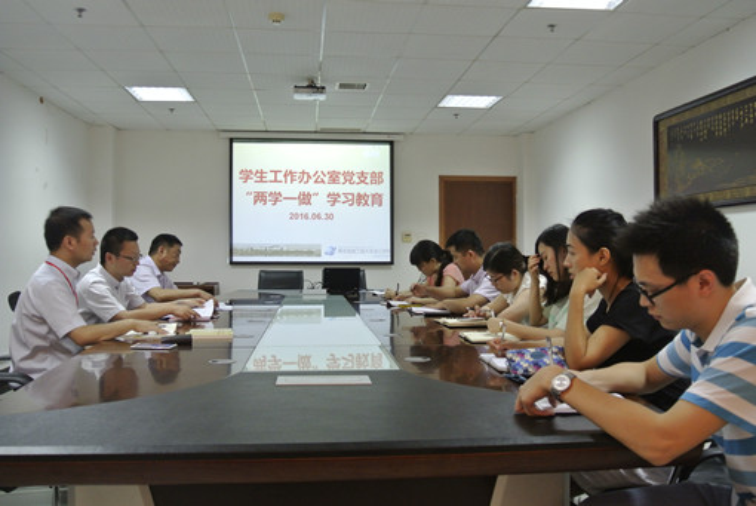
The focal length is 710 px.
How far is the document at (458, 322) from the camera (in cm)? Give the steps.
Edge pixels: (438, 323), (486, 323)
Real size: about 24.0 cm
Apparent size = 486 - 438 = 48 px
Depth = focal length * real size / apparent size = 710 * 24.0 / 48 = 355.0 cm
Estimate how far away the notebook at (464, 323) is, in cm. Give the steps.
Edge pixels: (438, 323), (486, 323)
Real size: about 24.0 cm
Apparent size = 486 - 438 = 48 px
Depth = focal length * real size / apparent size = 710 * 24.0 / 48 = 355.0 cm
